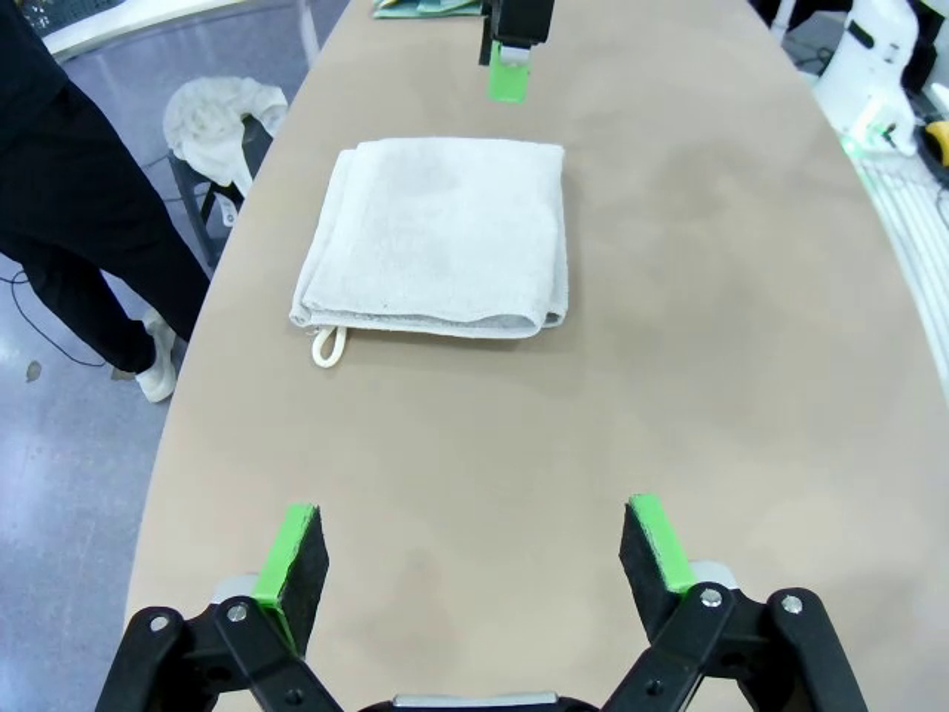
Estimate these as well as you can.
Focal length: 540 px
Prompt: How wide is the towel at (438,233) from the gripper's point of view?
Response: 189 mm.

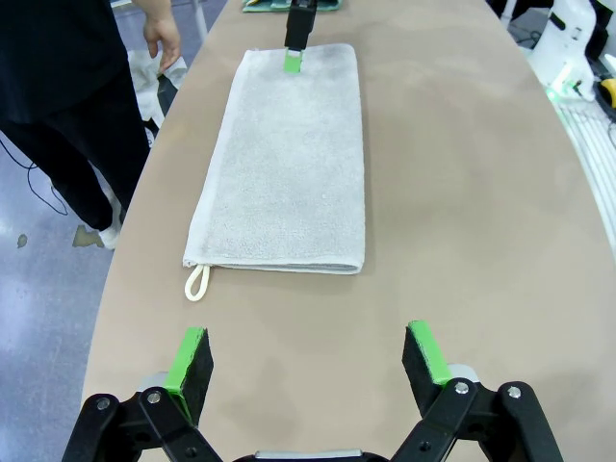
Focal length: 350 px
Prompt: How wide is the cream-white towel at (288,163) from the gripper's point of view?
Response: 178 mm.

